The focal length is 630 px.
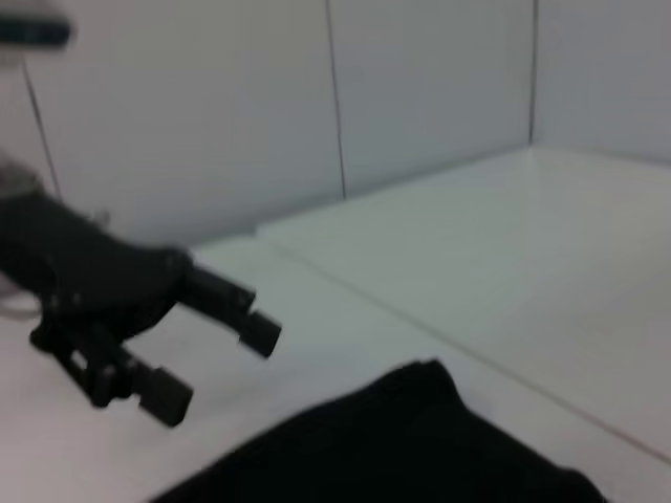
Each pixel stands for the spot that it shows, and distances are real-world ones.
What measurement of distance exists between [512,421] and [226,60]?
602mm

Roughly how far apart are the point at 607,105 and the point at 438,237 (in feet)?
1.47

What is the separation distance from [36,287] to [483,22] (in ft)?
2.87

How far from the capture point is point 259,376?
533 millimetres

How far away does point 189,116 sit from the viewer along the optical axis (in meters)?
0.84

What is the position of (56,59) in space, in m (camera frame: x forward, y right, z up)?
(0.742, -0.330, 0.226)

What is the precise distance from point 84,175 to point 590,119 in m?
0.79

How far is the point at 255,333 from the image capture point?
15.88 inches

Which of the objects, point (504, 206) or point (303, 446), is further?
point (504, 206)

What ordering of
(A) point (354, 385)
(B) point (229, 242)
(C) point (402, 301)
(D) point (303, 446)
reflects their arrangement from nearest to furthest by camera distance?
(D) point (303, 446) → (A) point (354, 385) → (C) point (402, 301) → (B) point (229, 242)

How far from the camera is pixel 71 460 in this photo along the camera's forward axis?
1.485 ft

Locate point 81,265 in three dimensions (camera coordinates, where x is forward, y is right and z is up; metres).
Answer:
(0.355, -0.144, -0.006)

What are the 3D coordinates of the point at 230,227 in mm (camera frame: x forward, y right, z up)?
(918, -161, 38)

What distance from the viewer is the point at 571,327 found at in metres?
0.57

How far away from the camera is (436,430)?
42.9 cm

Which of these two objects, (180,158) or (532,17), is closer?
(180,158)

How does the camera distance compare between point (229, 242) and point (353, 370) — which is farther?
point (229, 242)

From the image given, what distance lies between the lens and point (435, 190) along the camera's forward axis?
97.5cm

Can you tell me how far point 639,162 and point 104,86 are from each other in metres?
0.79

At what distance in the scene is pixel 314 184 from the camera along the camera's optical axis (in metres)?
0.97

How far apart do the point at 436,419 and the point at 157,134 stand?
1.844 feet

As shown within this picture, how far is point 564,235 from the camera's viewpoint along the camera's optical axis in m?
0.77

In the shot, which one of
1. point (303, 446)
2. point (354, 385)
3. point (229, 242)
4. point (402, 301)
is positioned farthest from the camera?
point (229, 242)
